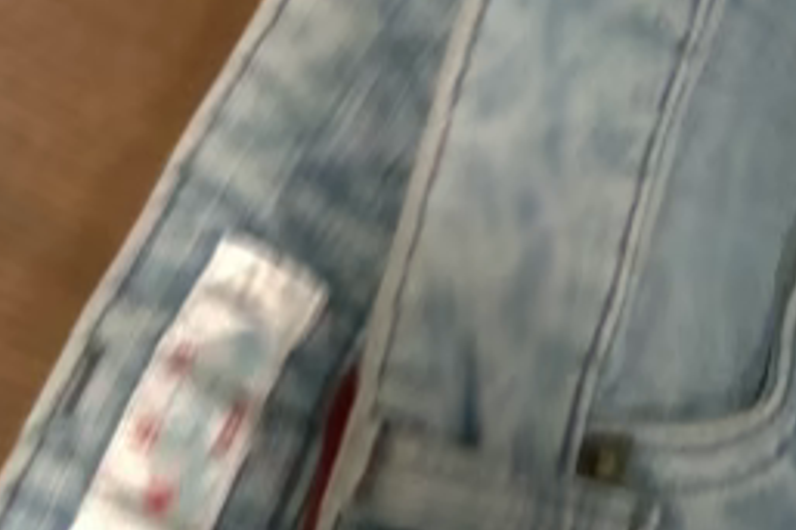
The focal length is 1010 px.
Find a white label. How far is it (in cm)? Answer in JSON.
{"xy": [162, 481], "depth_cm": 14.7}
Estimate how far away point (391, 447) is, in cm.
14.3
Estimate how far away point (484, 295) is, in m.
0.148
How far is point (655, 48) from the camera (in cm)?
15.8
